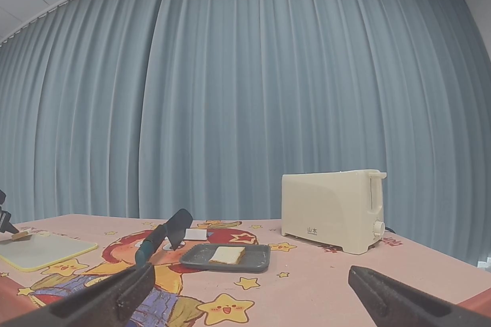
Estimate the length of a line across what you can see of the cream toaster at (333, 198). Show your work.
Physical span ≈ 14.7 cm
Edges: (333, 245), (334, 172)
Span in pixels = √((334 − 333)² + (245 − 172)²) = 73 px
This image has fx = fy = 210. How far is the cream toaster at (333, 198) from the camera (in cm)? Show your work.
Depth = focal length × physical span ÷ span in pixels = 210 × 14.7 ÷ 73 = 42.3 cm
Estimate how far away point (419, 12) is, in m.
1.25
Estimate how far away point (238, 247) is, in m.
0.40
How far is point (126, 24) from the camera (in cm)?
130.2
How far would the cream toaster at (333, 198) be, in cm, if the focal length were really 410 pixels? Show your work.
Depth = focal length × physical span ÷ span in pixels = 410 × 14.7 ÷ 73 = 82.6 cm
